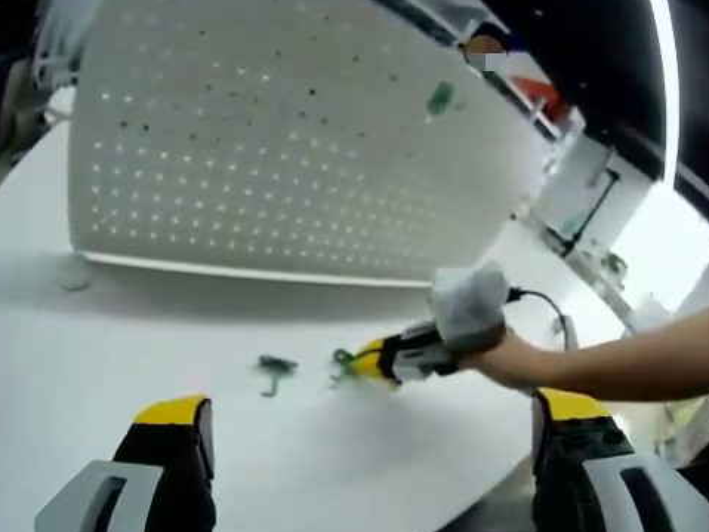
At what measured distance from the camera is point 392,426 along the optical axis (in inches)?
13.10

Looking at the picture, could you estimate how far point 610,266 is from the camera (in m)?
2.858

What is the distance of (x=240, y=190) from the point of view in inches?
13.08

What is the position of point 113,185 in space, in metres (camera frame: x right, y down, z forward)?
(-0.259, -0.081, 0.256)

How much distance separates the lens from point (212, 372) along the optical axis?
0.943ft

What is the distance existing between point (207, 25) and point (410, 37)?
0.693 feet

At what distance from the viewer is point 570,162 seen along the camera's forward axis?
4020 mm

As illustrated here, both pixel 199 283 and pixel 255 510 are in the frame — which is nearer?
pixel 255 510

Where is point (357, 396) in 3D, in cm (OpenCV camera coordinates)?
(0.2, 15.3, 34.9)

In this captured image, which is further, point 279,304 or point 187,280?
point 279,304

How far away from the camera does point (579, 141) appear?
388.6cm

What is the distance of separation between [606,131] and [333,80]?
18.471 ft

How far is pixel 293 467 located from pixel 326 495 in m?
0.041

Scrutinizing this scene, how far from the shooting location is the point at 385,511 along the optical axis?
0.240 metres

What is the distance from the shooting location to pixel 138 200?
282 millimetres

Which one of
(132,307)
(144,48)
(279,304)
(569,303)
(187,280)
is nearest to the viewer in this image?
(144,48)

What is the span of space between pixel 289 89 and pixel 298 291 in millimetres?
273

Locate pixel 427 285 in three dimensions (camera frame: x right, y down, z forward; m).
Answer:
(0.146, 0.040, 0.626)

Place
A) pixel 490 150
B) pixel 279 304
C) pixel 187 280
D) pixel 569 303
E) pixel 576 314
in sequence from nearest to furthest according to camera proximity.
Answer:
pixel 187 280 < pixel 279 304 < pixel 490 150 < pixel 576 314 < pixel 569 303

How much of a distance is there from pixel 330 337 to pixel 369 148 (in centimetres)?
24.4

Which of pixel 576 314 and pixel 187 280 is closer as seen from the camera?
pixel 187 280

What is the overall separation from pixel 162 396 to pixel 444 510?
31.2 cm

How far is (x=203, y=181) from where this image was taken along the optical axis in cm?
30.5
